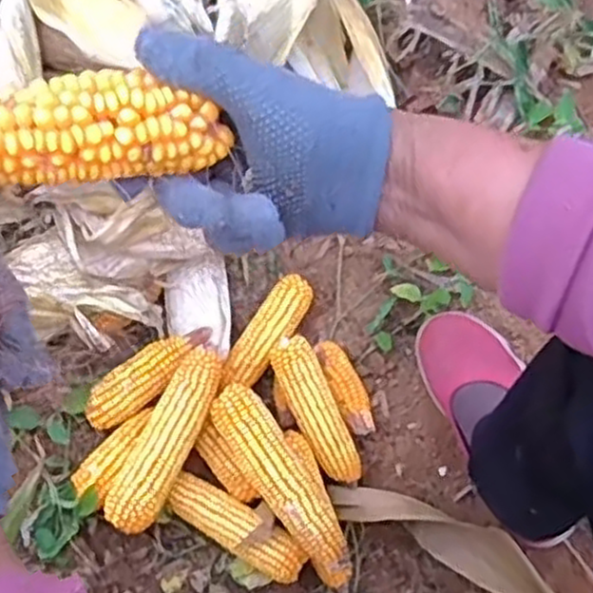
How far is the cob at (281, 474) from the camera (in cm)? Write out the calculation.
Opposite edges: (219, 393), (351, 575)
Physical span ≈ 21.2 cm
Span in the image = √((351 - 219)² + (575 - 393)²) = 225 px
Focal length ≈ 750 px
Distance from the camera = focal length · physical span / span in the image = 750 · 21.2 / 225 = 70.7 cm
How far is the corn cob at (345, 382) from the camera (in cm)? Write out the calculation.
Opposite edges: (325, 340), (370, 434)
Physical span ≈ 10.8 cm
Span in the image = √((370 - 325)² + (434 - 340)²) = 104 px
Distance from the camera = focal length · physical span / span in the image = 750 · 10.8 / 104 = 77.9 cm
